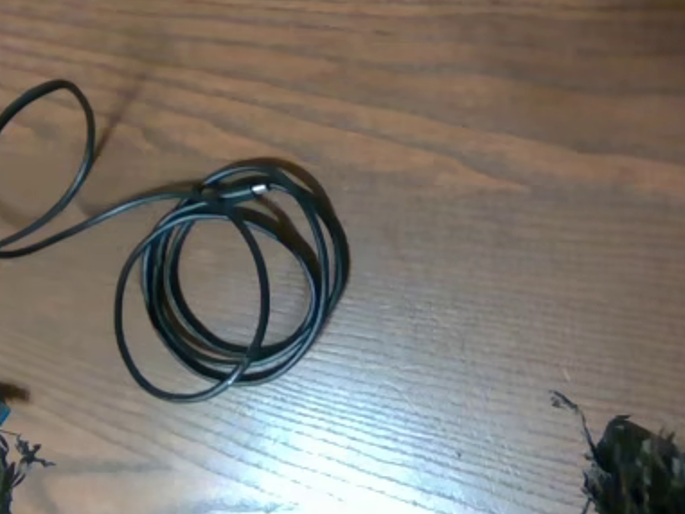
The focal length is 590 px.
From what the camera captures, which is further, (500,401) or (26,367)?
(26,367)

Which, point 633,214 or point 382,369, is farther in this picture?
point 382,369

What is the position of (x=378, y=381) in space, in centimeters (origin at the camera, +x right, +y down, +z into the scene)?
(1.7, 6.3, 29.5)

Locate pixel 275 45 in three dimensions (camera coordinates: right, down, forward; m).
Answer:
(-0.035, -0.110, 0.306)

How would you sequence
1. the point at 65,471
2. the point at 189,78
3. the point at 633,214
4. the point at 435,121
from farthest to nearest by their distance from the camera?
the point at 65,471 → the point at 189,78 → the point at 435,121 → the point at 633,214

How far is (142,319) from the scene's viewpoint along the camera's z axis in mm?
328

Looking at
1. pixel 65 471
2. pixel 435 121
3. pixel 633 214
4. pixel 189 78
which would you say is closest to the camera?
pixel 633 214

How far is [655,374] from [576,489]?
0.06m

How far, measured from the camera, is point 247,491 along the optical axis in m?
0.31

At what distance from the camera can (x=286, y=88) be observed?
305 millimetres

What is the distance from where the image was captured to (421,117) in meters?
0.29

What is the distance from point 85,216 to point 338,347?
172mm

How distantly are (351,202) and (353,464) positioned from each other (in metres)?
0.13

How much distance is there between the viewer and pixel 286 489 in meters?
0.31

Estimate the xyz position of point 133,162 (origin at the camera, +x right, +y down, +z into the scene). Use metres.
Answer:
(-0.121, -0.055, 0.329)

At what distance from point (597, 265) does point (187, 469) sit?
239 millimetres

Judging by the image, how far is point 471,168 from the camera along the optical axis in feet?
0.93

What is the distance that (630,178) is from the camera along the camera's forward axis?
0.874ft

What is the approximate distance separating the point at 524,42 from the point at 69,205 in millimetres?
264

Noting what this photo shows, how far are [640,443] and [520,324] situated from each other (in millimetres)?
196

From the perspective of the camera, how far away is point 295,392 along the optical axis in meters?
0.31

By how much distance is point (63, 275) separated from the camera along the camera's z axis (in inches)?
13.46

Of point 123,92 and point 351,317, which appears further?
point 123,92
